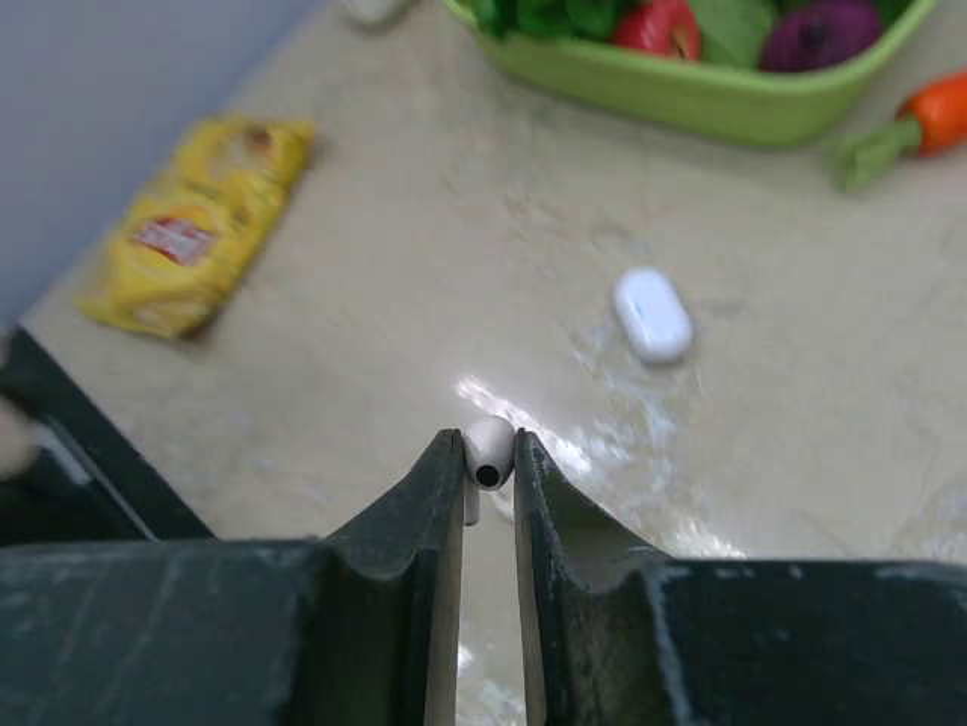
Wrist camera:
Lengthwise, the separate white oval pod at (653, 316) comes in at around 6.7 cm.
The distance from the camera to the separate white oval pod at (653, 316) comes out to 37.6 cm.
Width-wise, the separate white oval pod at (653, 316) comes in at 3.8 cm.
